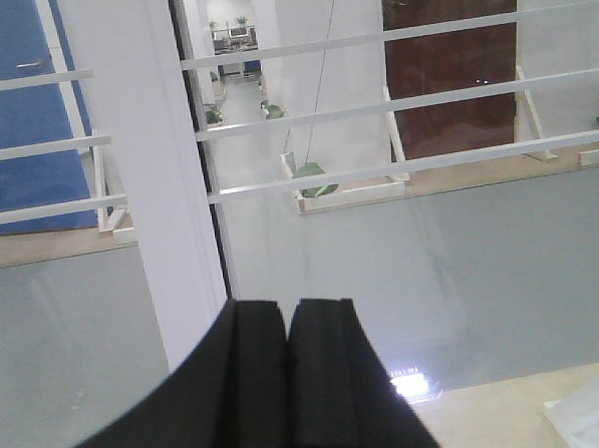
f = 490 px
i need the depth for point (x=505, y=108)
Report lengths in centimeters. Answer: 50.0 cm
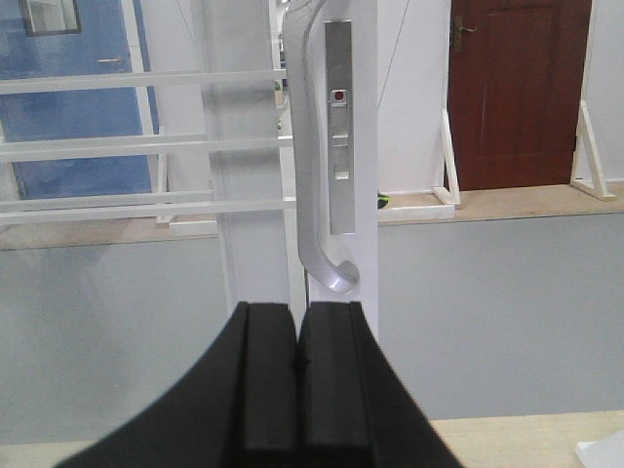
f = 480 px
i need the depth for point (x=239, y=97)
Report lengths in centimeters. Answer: 48.2 cm
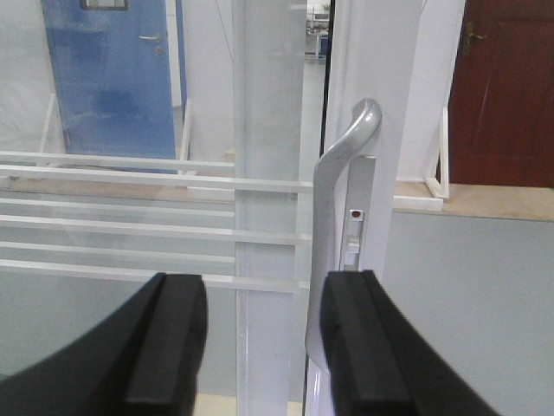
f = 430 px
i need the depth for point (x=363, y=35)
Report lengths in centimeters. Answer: 40.3 cm
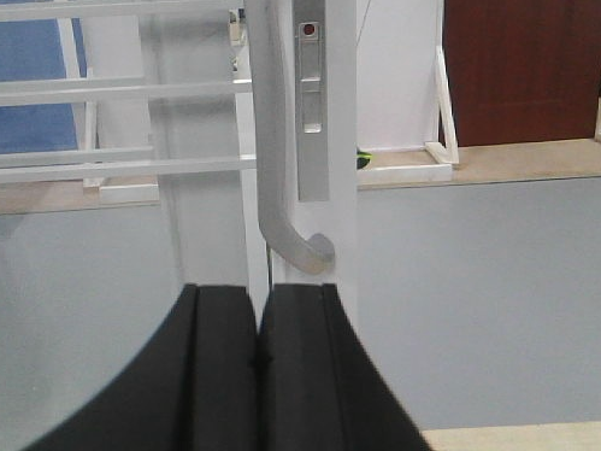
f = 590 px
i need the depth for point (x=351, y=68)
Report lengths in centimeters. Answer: 47.9 cm
